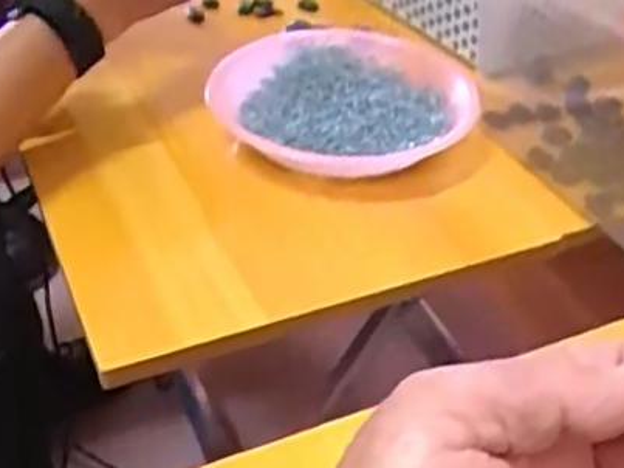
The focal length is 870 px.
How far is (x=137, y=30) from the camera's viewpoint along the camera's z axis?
64.1 centimetres

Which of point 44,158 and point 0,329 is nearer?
point 0,329

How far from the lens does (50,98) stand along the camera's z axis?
61.7 cm

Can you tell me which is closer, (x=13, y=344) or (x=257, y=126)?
(x=13, y=344)

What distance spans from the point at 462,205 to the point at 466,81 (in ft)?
0.302

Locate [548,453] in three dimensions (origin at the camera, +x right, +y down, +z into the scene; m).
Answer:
(0.058, 0.053, 0.210)

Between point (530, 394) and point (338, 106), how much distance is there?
474 mm

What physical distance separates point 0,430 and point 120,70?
282mm

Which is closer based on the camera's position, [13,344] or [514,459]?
[514,459]

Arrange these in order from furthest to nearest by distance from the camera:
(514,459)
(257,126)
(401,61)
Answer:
(401,61) → (257,126) → (514,459)

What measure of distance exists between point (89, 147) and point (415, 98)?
255 mm

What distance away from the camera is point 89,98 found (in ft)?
2.139

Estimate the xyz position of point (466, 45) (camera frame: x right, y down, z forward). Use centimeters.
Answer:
(13.1, -15.9, 72.9)

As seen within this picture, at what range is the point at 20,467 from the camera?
63.8 cm

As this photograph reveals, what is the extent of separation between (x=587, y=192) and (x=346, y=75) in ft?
0.676

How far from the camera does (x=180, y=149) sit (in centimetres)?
65.4

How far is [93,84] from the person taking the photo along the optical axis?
0.640 metres

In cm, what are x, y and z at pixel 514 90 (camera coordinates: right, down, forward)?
(17.0, -12.0, 72.4)

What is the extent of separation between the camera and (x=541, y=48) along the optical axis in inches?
28.61

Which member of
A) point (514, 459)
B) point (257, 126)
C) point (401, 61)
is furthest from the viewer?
point (401, 61)

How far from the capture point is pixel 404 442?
0.194 m

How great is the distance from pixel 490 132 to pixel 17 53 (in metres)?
0.344

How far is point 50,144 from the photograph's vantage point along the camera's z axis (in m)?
0.645
